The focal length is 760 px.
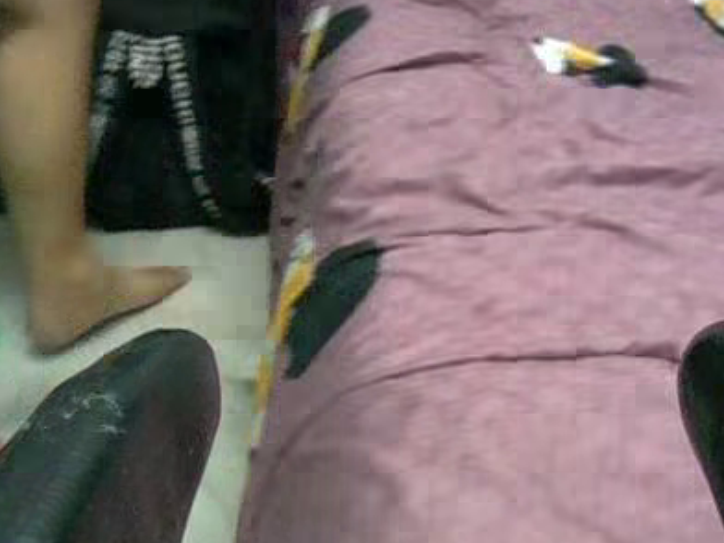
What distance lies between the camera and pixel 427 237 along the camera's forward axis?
0.492 metres

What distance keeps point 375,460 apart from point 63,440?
0.285m

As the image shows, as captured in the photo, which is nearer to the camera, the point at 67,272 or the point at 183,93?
the point at 67,272

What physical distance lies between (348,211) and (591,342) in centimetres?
21.5

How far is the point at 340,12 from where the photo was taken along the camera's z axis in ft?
2.960

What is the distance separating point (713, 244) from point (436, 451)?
0.278 meters

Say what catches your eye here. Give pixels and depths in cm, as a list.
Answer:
- blanket [545,305]: 43.1 cm

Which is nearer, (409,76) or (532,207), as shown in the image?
(532,207)

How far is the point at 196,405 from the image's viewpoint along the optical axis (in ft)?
0.314

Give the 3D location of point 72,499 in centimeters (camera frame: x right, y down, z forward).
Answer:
(-2.4, 1.9, 6.2)

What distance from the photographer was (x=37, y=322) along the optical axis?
93.7 cm

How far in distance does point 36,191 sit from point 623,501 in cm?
77.9

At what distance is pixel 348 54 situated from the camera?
796 millimetres

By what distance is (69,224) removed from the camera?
91.5 centimetres

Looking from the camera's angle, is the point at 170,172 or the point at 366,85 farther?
the point at 170,172

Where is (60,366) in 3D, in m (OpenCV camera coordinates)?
(-0.378, 0.121, 0.954)

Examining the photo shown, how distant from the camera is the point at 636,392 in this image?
36.1 cm

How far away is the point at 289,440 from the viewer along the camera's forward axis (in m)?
0.431
